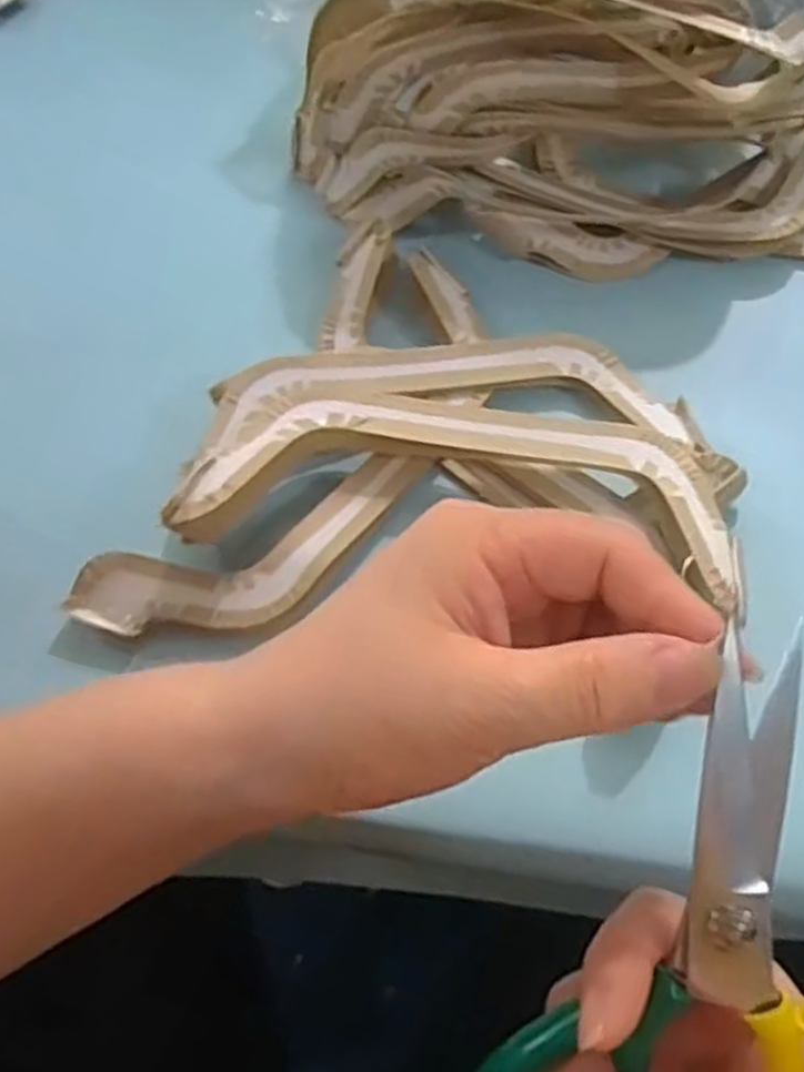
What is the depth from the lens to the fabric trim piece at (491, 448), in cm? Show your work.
Edges: (166, 506), (741, 589)
Physical span across the view ≈ 26.2 cm
Span in pixels = √((741 - 166)² + (589 - 506)²) = 581 px
Focal length ≈ 860 px
Distance = focal length · physical span / span in pixels = 860 · 26.2 / 581 = 38.8 cm
